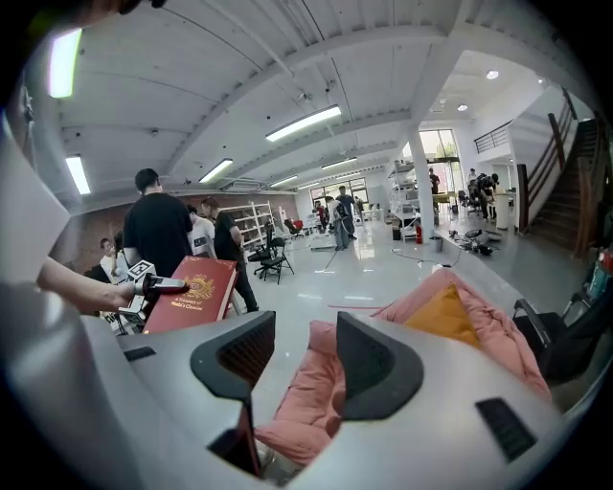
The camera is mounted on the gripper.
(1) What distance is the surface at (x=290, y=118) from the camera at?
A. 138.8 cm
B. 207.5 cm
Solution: B
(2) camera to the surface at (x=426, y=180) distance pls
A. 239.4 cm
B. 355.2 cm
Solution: A
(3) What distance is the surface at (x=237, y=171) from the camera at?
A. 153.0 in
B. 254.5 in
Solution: A
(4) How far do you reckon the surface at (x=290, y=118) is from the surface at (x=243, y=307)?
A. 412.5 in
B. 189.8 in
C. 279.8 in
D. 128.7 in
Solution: D
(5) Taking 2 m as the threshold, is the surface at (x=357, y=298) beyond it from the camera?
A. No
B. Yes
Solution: A
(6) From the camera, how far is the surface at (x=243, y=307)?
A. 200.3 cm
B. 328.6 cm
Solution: A
